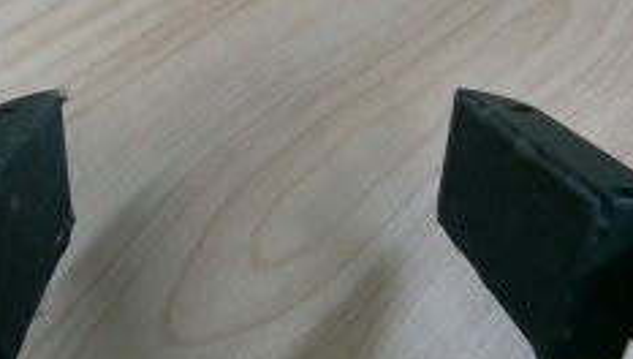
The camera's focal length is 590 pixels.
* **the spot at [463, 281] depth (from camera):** 125 mm
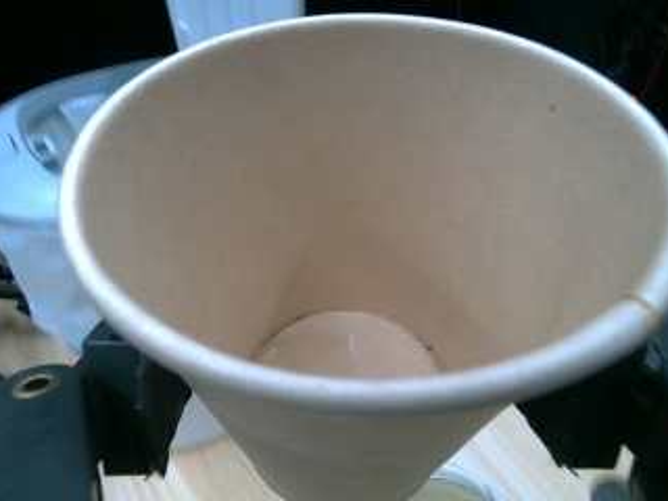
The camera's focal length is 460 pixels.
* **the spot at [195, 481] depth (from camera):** 340 mm
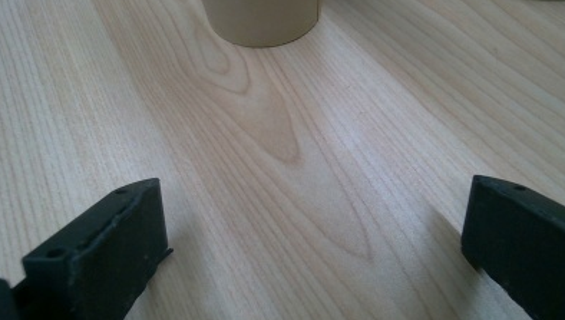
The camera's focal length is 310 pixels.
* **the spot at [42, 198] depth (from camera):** 104 mm
